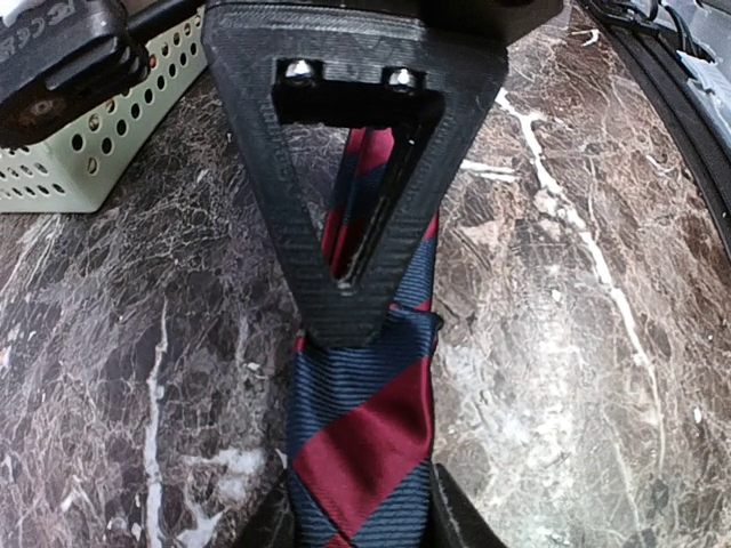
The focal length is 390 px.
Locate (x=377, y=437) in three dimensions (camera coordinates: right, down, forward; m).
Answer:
(0.005, 0.036, 0.082)

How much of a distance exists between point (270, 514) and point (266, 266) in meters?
0.094

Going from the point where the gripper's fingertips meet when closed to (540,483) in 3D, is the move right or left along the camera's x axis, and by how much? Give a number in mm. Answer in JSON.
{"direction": "right", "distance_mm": 51}

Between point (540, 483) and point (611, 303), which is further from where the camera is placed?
point (611, 303)

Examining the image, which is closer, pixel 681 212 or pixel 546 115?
pixel 681 212

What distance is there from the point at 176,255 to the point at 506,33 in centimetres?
14.2

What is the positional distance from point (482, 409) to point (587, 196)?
10.7cm

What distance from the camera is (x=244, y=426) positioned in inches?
4.42

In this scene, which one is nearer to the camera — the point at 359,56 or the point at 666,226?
the point at 359,56

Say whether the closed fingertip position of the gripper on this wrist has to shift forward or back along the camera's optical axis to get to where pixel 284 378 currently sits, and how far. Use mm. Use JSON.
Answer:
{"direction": "forward", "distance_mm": 28}

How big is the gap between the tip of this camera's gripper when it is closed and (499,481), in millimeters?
39

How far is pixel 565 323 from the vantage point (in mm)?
120

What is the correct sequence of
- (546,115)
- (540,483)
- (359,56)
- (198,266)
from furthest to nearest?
(546,115) > (198,266) > (540,483) > (359,56)

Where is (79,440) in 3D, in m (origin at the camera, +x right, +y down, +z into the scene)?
(-0.102, 0.061, 0.111)

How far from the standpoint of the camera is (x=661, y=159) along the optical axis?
0.527 ft

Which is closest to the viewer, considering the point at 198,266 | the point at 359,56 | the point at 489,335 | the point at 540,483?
the point at 359,56

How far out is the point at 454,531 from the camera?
6.1 centimetres

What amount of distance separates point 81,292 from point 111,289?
1.9 cm

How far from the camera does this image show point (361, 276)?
3.52 inches

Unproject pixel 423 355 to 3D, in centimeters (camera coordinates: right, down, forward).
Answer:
(1.6, 1.9, 9.1)

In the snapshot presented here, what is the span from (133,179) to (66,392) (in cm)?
11.6

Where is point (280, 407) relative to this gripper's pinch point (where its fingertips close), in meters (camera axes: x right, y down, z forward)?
(-0.026, -0.013, 0.023)

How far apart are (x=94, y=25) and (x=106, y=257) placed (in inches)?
4.68

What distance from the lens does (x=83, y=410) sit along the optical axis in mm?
117

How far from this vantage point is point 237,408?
0.116 meters

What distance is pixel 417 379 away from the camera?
8.8 centimetres

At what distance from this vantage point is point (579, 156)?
0.536ft
